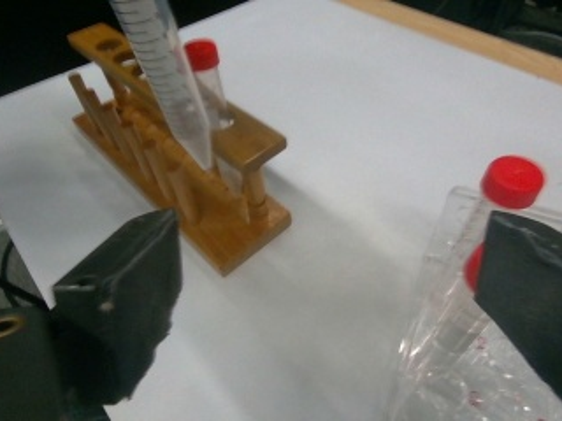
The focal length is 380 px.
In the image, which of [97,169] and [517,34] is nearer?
[97,169]

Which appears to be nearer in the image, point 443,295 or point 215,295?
point 443,295

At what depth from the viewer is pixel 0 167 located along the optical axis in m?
0.358

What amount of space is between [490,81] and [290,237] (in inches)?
11.89

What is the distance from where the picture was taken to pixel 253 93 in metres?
0.417

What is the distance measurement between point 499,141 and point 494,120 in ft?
0.107

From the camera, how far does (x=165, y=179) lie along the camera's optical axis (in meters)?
0.272

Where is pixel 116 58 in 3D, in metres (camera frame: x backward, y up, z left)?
(-0.312, 0.123, 0.133)

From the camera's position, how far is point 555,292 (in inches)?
2.70

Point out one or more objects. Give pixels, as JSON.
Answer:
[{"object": "clear holder", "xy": [455, 349]}]

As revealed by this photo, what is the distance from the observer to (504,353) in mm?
159

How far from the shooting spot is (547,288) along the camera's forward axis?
0.070 meters

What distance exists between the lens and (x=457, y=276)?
0.181 metres

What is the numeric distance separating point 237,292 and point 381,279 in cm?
9.9

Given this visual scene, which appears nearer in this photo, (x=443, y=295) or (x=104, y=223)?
(x=443, y=295)

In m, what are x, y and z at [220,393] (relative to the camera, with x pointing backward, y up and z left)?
(-0.219, -0.105, 0.035)

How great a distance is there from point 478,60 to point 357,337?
37.7 cm

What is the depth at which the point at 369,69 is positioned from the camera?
439 millimetres
